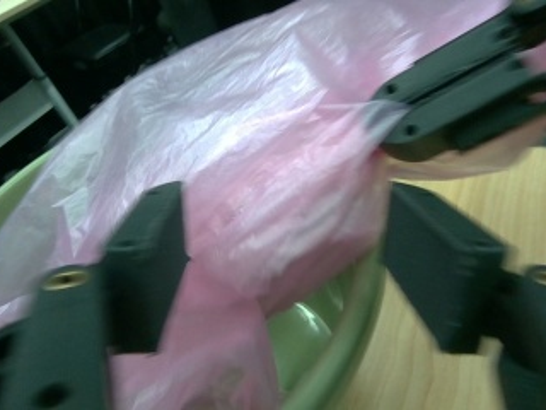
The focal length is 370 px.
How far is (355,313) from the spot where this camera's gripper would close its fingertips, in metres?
0.034

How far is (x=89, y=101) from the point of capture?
6.531 ft

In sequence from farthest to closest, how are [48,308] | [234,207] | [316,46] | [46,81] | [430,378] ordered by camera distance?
[46,81] → [430,378] → [316,46] → [234,207] → [48,308]

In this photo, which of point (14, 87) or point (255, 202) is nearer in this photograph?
point (255, 202)

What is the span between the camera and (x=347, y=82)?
122 mm

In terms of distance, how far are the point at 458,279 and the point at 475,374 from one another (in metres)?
0.259

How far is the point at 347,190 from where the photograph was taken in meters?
0.102

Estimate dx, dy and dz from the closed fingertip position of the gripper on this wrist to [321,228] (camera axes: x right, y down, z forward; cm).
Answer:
(0.8, -0.1, -1.5)

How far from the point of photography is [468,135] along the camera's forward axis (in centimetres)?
10.4

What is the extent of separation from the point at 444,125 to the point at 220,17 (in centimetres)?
140.5

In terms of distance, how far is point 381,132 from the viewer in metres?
0.110

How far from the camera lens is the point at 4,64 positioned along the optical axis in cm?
164.9

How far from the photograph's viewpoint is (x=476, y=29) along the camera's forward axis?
0.104 meters

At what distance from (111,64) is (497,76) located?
189.8cm

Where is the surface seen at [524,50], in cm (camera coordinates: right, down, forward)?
(6.8, -4.2, 10.2)

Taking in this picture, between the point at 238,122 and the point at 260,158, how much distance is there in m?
0.016

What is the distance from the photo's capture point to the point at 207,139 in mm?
114

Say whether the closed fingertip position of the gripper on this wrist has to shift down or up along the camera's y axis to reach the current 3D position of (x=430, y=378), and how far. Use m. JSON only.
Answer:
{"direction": "down", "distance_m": 0.121}

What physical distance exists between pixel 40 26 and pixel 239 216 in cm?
223.1

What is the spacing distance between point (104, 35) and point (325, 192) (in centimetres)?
203.5

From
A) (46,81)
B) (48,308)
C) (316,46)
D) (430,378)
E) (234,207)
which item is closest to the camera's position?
(48,308)

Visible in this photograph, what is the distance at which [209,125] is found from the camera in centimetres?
11.8

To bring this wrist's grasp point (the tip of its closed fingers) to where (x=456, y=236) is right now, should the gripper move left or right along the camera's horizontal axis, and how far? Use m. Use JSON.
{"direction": "right", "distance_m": 0.031}

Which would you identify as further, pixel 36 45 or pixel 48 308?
pixel 36 45

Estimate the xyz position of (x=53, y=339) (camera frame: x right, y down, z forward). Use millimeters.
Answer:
(-34, 21, 55)

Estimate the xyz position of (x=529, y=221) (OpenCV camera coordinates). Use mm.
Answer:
(234, 15, 346)
